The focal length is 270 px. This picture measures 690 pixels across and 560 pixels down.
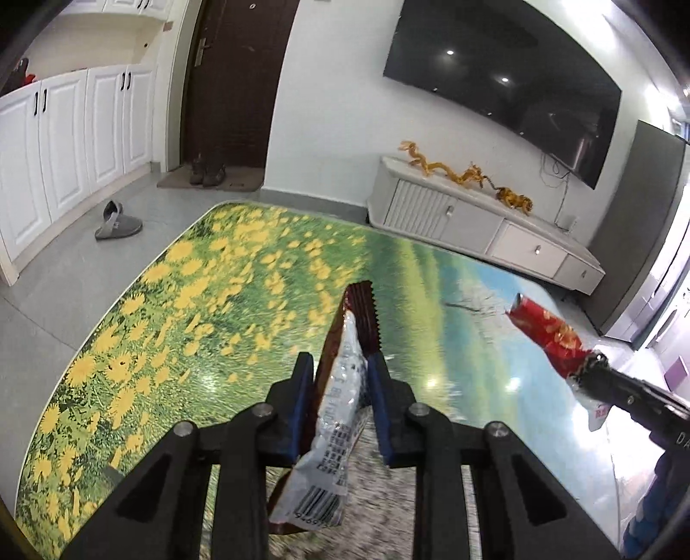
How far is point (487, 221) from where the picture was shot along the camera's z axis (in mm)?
1117

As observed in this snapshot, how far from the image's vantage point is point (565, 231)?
1368 millimetres

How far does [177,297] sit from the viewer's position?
0.212 m

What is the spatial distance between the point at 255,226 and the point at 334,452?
30.6 cm

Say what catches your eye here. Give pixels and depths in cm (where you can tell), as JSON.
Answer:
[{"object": "printed table", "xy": [215, 280], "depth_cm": 23.8}, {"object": "red wrapper", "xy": [548, 334], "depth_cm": 13.0}, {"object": "grey slipper", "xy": [116, 222]}]

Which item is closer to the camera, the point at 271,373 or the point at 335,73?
the point at 271,373

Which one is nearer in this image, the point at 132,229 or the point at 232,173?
the point at 132,229

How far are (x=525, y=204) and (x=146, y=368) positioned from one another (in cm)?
165.1

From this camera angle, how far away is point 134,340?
0.166 metres

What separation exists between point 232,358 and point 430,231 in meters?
1.163

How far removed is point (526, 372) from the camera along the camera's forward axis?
22.9 centimetres

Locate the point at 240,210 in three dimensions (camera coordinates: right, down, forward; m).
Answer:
(-0.146, -0.116, 0.352)

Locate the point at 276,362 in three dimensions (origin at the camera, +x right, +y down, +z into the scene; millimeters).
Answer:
(-49, 53, 189)

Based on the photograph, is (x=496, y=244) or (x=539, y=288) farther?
(x=496, y=244)

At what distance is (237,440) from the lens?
63 millimetres

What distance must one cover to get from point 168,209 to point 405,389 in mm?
1576

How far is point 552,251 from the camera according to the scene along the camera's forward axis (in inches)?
46.65

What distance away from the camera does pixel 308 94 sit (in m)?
1.038
